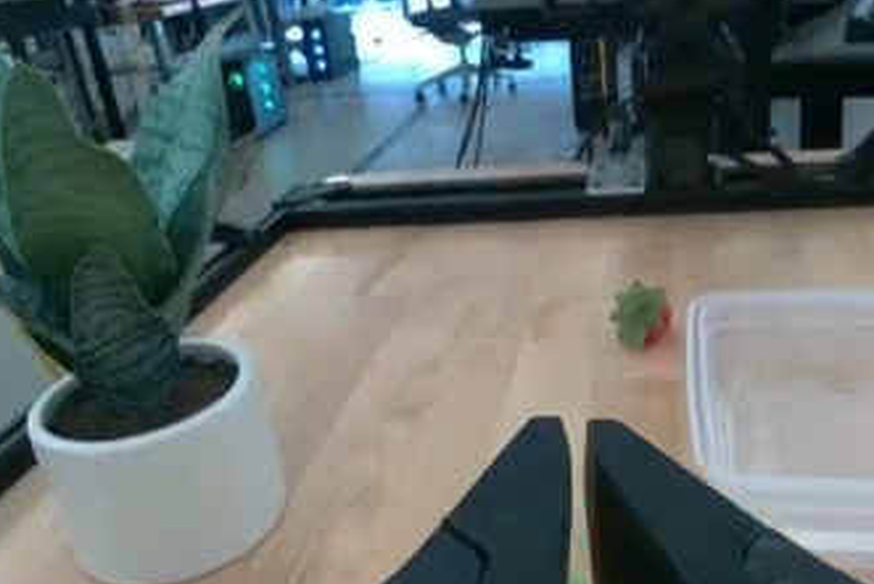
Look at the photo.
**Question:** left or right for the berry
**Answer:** right

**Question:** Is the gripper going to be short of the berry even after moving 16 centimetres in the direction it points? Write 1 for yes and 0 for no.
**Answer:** 1

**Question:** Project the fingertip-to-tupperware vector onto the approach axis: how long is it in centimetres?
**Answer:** 29.8

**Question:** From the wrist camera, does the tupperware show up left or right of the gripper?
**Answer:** right

